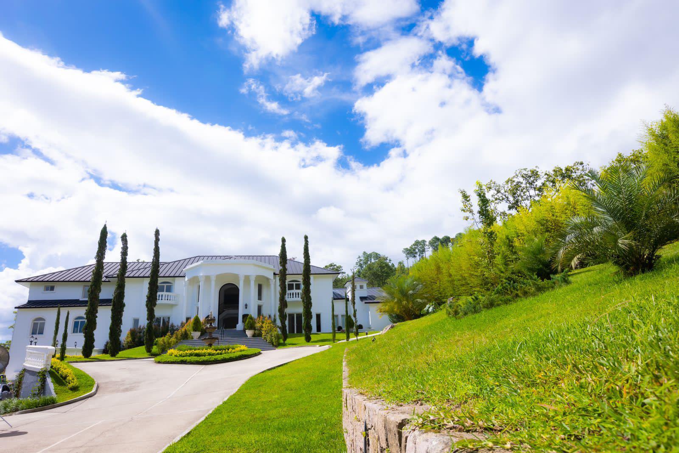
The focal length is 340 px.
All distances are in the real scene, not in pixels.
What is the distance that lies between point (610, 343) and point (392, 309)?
934 inches

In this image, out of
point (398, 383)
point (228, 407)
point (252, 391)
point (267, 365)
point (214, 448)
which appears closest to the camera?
point (398, 383)

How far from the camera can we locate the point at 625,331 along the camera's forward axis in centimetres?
231

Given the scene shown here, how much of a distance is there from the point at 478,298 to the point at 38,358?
1963cm

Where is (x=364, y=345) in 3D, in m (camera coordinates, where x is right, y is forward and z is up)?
(0.82, 11.12, -3.86)

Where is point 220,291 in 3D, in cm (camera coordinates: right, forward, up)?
(-1248, 3584, -683)

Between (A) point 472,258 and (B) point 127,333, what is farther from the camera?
(B) point 127,333

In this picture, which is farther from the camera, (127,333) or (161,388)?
(127,333)

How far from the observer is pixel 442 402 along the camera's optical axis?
2482 mm

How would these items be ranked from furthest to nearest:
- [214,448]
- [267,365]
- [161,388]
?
[267,365], [161,388], [214,448]

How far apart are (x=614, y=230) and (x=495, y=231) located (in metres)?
7.76

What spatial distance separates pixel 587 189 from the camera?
8.93 m

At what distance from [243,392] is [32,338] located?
28561mm

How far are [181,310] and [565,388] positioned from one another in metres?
34.7

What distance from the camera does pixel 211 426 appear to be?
275 inches

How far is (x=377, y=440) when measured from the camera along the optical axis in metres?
2.69

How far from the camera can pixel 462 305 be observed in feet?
38.2

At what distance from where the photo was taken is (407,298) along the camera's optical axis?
24422mm

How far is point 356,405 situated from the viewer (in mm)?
3695

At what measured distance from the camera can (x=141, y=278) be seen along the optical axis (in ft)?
105

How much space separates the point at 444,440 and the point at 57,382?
58.1 feet

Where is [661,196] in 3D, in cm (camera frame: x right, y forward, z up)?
(773, 820, 72)

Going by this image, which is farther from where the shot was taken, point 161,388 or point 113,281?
point 113,281
